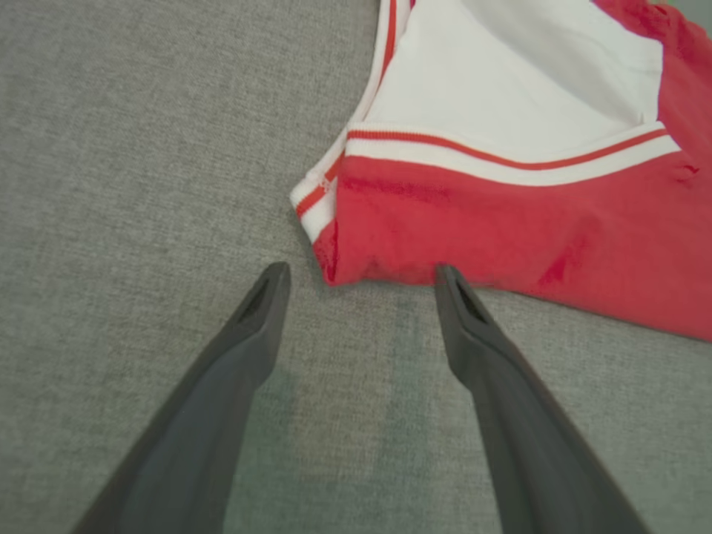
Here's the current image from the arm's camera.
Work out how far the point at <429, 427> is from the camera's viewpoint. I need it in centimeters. approximately 12.0 cm
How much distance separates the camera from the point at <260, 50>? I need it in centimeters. approximately 13.1 cm
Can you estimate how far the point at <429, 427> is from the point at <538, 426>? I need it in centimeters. approximately 6.2 cm
